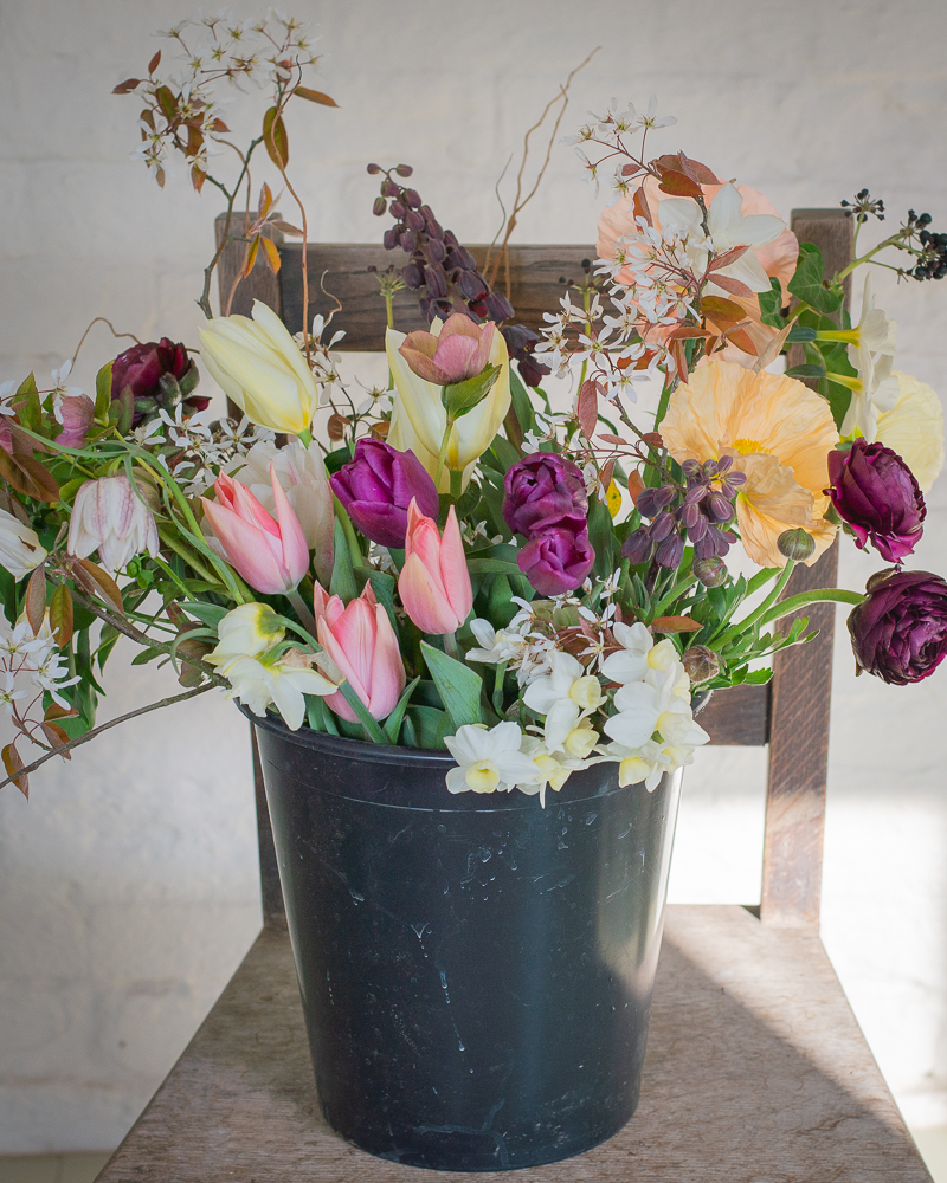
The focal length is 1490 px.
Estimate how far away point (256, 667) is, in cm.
85.7
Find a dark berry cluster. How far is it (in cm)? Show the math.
Pixel: (446, 271)
Edges: (368, 167), (539, 382)
Size in pixels = √((539 - 368)² + (382 - 167)²) = 275 px
Actual size ≈ 18.4 cm
Distance = focal length × actual size / size in pixels = 1490 × 18.4 / 275 = 99.7 cm
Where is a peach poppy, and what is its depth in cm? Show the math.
Pixel: (759, 450)
Edges: (704, 364), (825, 549)
Size in pixels = √((825 - 704)² + (549 - 364)²) = 221 px
Actual size ≈ 13.0 cm
Distance = focal length × actual size / size in pixels = 1490 × 13.0 / 221 = 87.6 cm
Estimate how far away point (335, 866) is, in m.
0.977
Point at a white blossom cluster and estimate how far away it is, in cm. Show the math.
Pixel: (578, 709)
Edges: (445, 739), (689, 690)
Size in pixels = √((689 - 445)² + (739 - 690)²) = 249 px
Actual size ≈ 14.2 cm
Distance = focal length × actual size / size in pixels = 1490 × 14.2 / 249 = 85.0 cm
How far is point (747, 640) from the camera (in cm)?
94.8
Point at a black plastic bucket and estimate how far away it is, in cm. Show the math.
Pixel: (466, 949)
Edges: (268, 718), (587, 1148)
Size in pixels = √((587 - 268)² + (1148 - 718)²) = 535 px
Actual size ≈ 35.4 cm
Distance = focal length × actual size / size in pixels = 1490 × 35.4 / 535 = 98.6 cm
